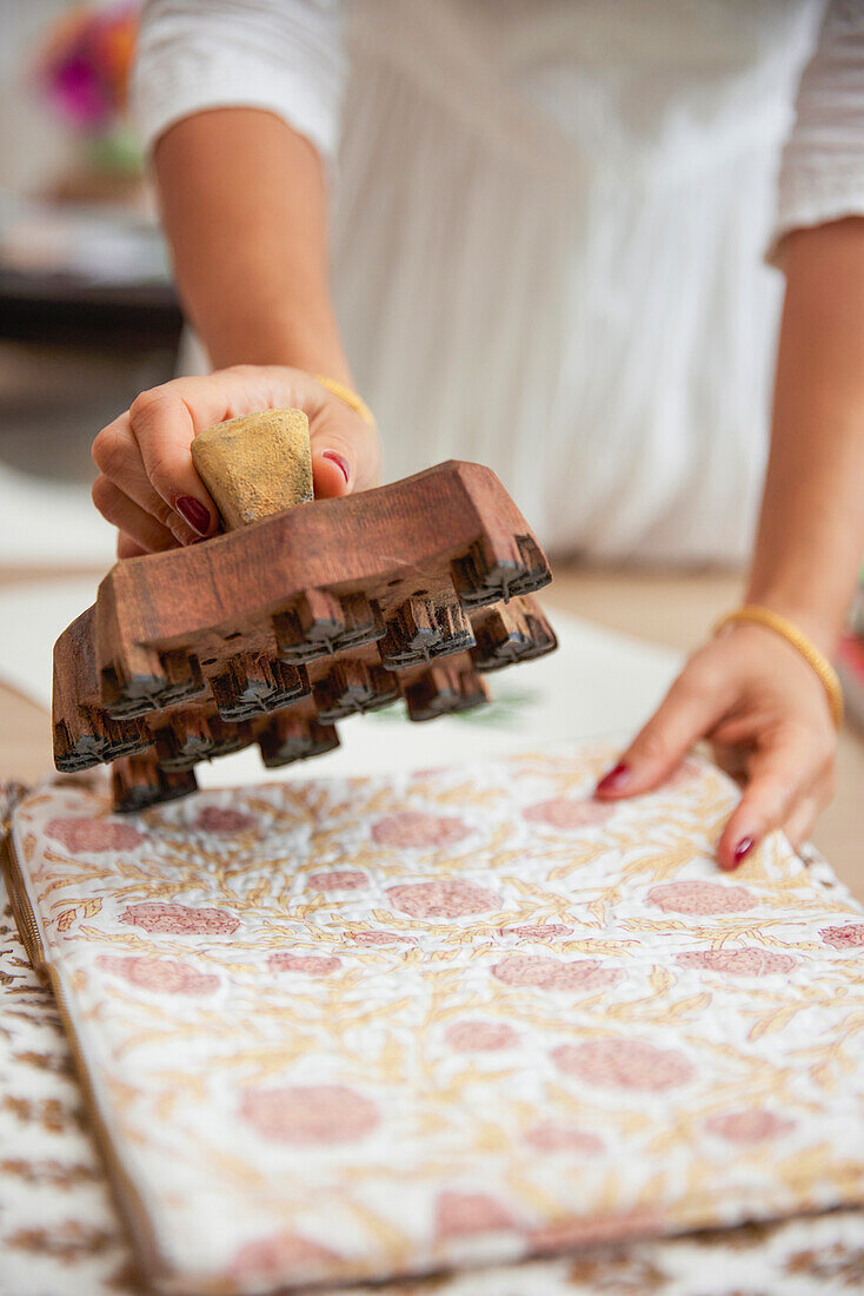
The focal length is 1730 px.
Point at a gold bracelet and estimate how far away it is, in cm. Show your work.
Position in the image: (796, 643)
Opposite edges: (744, 607), (842, 694)
Size in the image = sqrt((842 - 744)^2 + (694 - 607)^2) = 131 px
Actual size ≈ 5.2 cm
Distance from the camera = focal length * actual size / size in the image = 1730 * 5.2 / 131 = 68.7 cm
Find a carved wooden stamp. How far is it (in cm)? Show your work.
Position in the image: (294, 616)
Opposite edges: (53, 705), (527, 527)
Size in the image = sqrt((527 - 53)^2 + (705 - 527)^2) = 506 px
Actual size ≈ 14.6 cm
Distance from the camera = focal length * actual size / size in the image = 1730 * 14.6 / 506 = 49.9 cm
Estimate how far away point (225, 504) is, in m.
0.511
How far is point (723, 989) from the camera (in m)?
0.492
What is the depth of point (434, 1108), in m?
0.438
